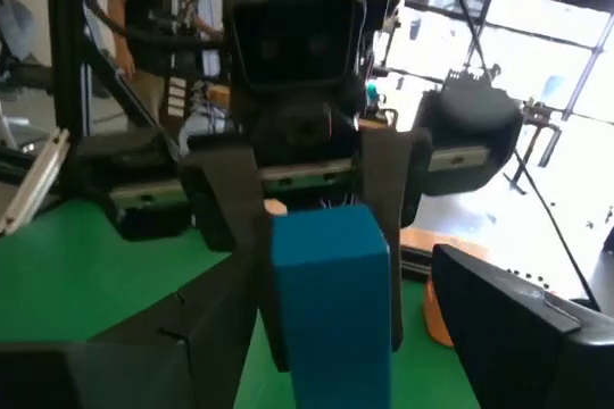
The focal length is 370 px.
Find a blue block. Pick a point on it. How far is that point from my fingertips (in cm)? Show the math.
Where the fingertips would meet: pixel (355, 264), depth ≈ 10.9 cm
Blue block: pixel (331, 261), depth ≈ 9.4 cm
Ahead = object depth - fingertip depth = 9.4 - 10.9 = -1.5 cm
Right of the fingertips ≈ -0.8 cm
Down from the fingertips ≈ -0.3 cm
Total distance = √(ahead² + right² + down²) = √((-1.5)² + (-0.8)² + (-0.3)²) = 1.7 cm
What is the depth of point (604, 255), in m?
2.956
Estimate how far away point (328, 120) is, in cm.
16.0
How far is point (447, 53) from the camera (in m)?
3.472
